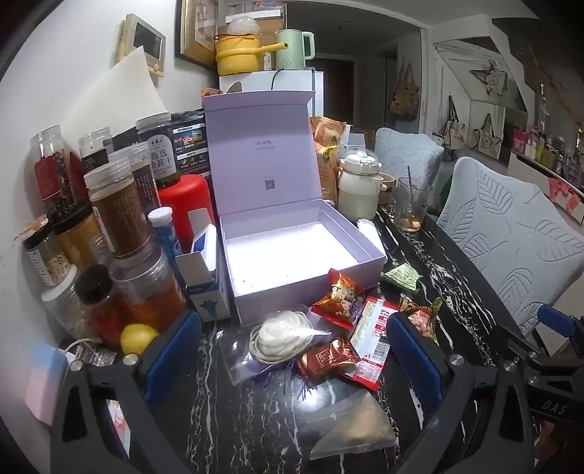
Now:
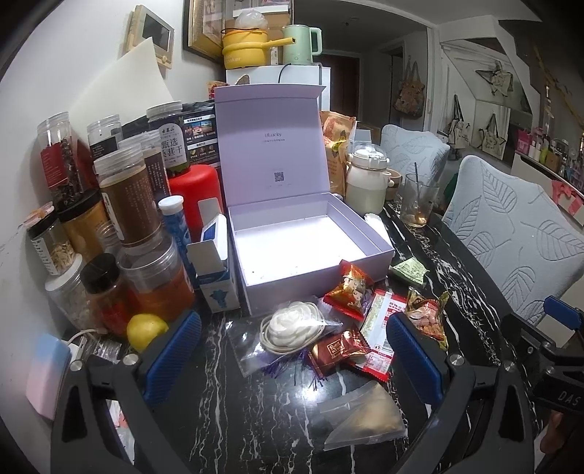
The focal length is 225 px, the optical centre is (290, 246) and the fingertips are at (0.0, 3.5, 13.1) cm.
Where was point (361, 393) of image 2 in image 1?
[350, 402]
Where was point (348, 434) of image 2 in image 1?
[337, 442]
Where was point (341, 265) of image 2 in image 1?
[330, 274]
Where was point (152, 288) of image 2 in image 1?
[144, 299]
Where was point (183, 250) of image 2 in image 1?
[173, 261]
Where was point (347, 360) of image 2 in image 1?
[336, 369]
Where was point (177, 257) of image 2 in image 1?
[167, 268]
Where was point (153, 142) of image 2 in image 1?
[141, 155]
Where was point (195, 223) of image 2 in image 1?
[185, 234]
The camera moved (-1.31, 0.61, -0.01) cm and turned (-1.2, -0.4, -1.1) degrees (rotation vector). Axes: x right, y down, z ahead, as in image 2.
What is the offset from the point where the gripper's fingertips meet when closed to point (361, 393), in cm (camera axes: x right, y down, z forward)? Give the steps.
In image 1: (350, 402)
Lens distortion: too large to triangulate
Depth by eye ≈ 18.3 cm
Right of the camera ≈ 7.2 cm
Down from the camera ≈ 14.9 cm
From the fingertips = (right, down, depth) − fingertips = (7.2, 14.9, 18.3) − (0.0, 3.5, 13.1) = (7.2, 11.4, 5.2) cm
If I closed now, would that point be between the fingertips? no
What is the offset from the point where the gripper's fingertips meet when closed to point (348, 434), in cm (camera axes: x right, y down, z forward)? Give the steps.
In image 1: (337, 442)
Lens distortion: too large to triangulate
Depth by eye ≈ 13.9 cm
Right of the camera ≈ 5.0 cm
Down from the camera ≈ 16.3 cm
From the fingertips = (right, down, depth) − fingertips = (5.0, 16.3, 13.9) − (0.0, 3.5, 13.1) = (5.0, 12.8, 0.8) cm
If I closed now, would that point be between the fingertips? no
